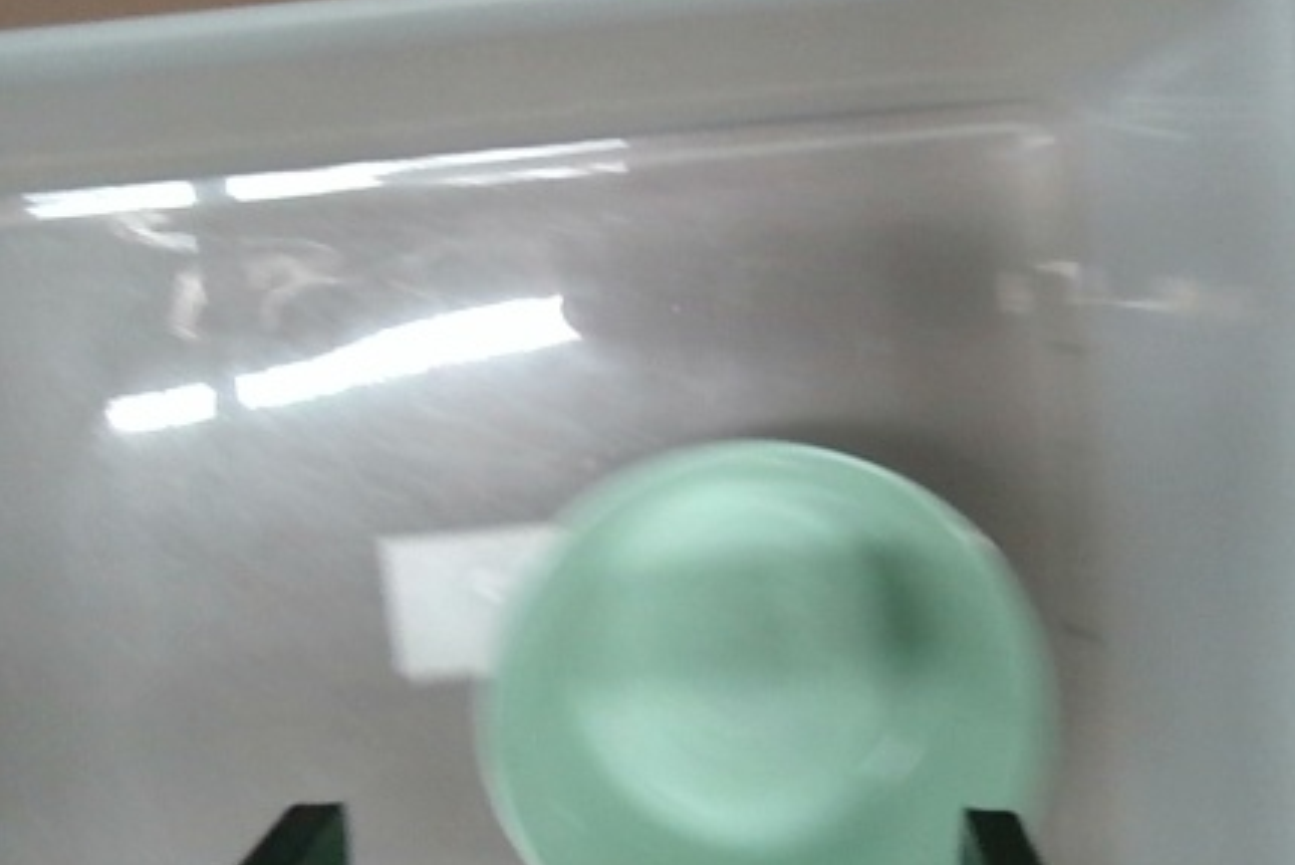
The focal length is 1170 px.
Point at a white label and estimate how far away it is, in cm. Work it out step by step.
Location: (435, 607)
Edge pixels: (465, 533), (480, 677)
Span in the image = √((480 − 465)² + (677 − 533)²) = 145 px
Physical span ≈ 3.7 cm
Depth = focal length × physical span / span in the image = 1170 × 3.7 / 145 = 29.9 cm
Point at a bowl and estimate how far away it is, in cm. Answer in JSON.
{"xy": [769, 709], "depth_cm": 29.9}
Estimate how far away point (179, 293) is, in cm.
28.3
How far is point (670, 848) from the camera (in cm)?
29.9
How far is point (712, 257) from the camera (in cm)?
28.5
